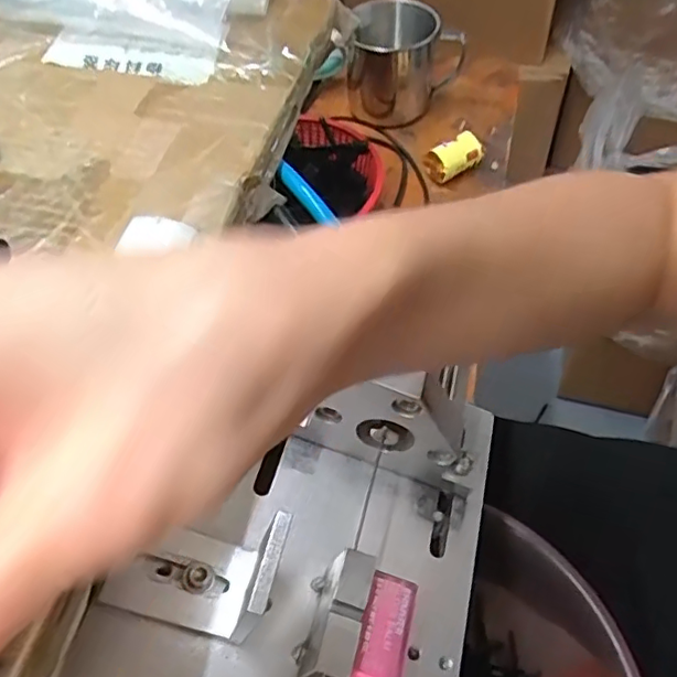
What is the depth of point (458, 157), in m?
0.46
